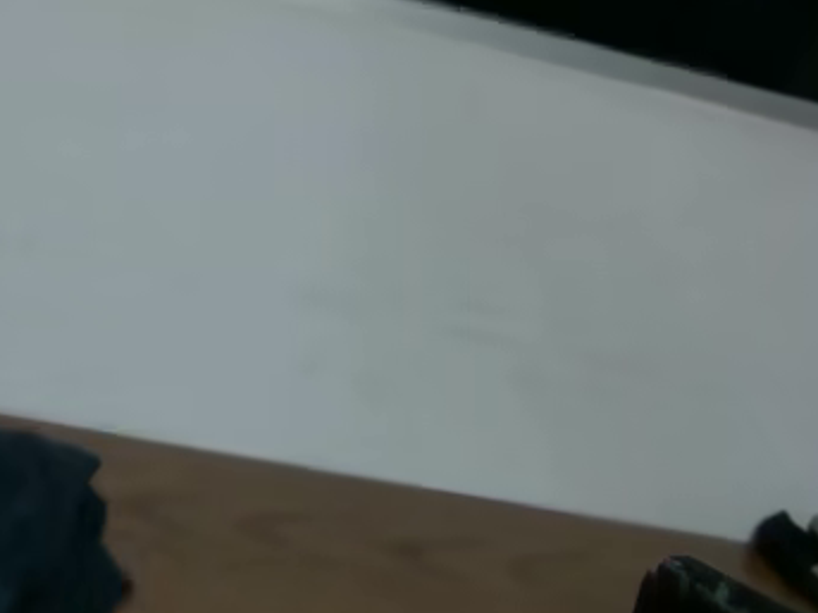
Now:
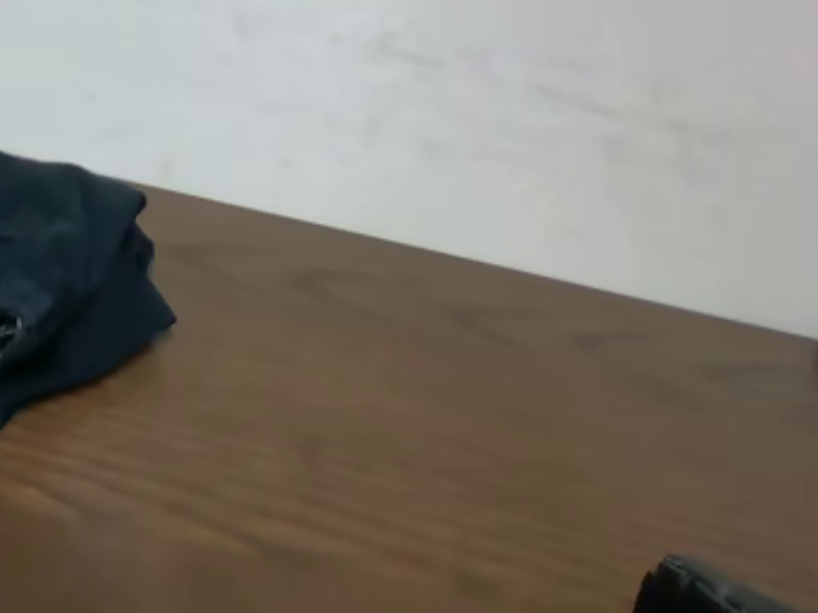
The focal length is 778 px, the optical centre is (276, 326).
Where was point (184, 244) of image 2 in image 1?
[139, 495]
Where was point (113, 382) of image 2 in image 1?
out of view
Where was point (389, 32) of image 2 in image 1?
[321, 287]
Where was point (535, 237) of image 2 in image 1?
[470, 461]
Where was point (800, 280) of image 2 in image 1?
[715, 486]
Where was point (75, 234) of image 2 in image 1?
[33, 515]
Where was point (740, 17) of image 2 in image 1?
[625, 265]
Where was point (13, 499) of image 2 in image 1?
out of view
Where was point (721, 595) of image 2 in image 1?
on the gripper
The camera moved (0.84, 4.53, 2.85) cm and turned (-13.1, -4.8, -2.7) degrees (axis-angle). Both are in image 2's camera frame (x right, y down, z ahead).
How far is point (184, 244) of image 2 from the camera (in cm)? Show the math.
Match in image 1: (139, 495)
Lens distortion: small
Without the rotation = (139, 495) rotated by (13.1, 4.8, 2.7) degrees = (204, 309)
Disparity in y = 309 - 244 = 65 px
Pixels from centre = 309 - 326 = -17 px
Depth = (focal length × move down - pixels from centre × move ahead) / disparity = (778 × 4.53 - (-17) × 2.85) / 65 = (3524.34 - (-48.45)) / 65 = 3572.79 / 65 = 55.0 cm
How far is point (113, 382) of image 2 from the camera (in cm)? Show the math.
Match in image 1: out of view, so can't triangulate
Depth ≈ 39.5 cm
